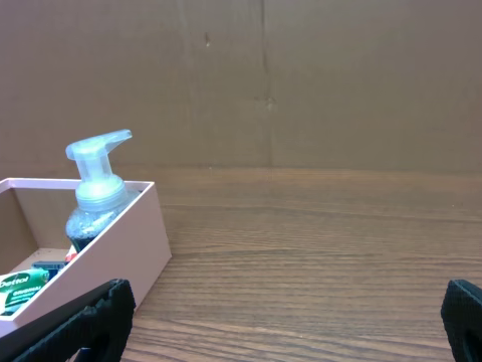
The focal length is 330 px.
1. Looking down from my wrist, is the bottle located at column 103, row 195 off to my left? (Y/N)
Y
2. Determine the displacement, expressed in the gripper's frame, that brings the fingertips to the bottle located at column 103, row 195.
6.5 in to the left; 2.6 in down; 7.5 in forward
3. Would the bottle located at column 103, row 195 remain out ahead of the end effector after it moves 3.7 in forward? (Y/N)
Y
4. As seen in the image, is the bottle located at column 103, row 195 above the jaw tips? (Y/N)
Y
